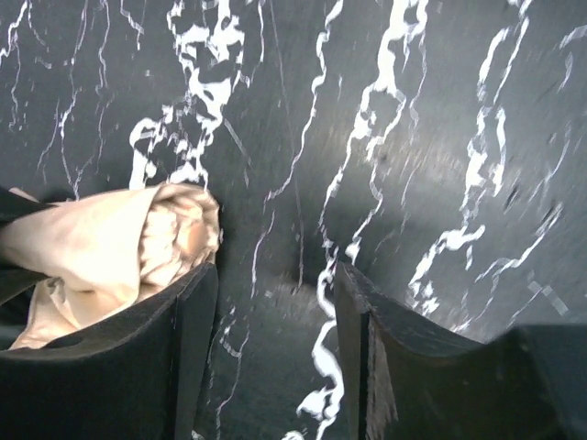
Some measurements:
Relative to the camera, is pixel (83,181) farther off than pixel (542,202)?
Yes.
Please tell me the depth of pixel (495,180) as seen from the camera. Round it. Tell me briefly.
The depth is 0.21 meters.
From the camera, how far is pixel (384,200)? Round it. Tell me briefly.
Roughly 0.22 meters.
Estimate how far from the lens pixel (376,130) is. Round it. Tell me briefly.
The depth is 0.22 meters.
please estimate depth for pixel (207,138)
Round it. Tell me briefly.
I'd say 0.24 meters.
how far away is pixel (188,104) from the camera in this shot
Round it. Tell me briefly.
Its depth is about 0.24 meters.
